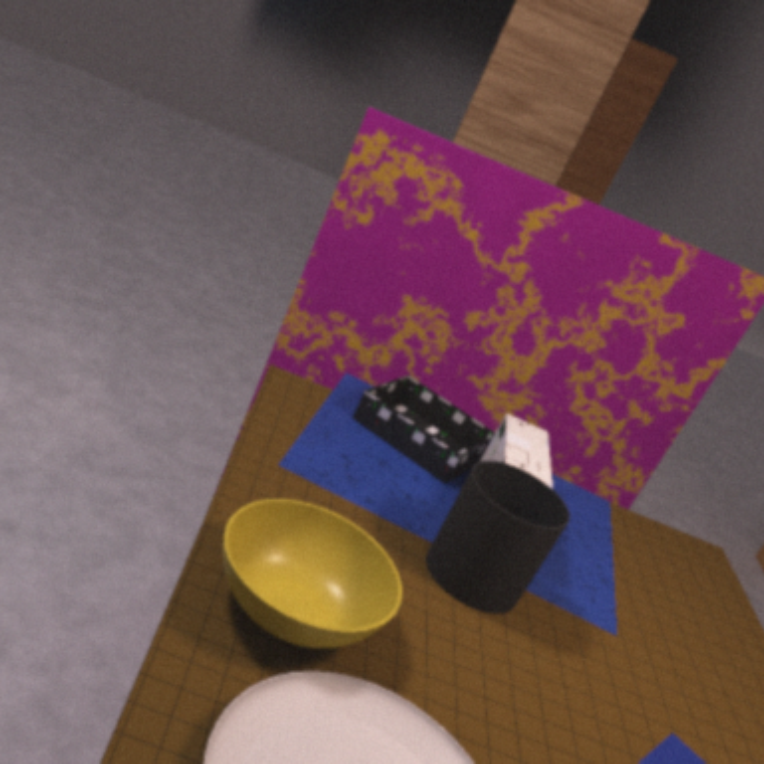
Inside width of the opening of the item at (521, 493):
4.2 in
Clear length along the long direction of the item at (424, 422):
6.0 in
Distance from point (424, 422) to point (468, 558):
14.8 in
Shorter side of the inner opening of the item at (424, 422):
4.7 in
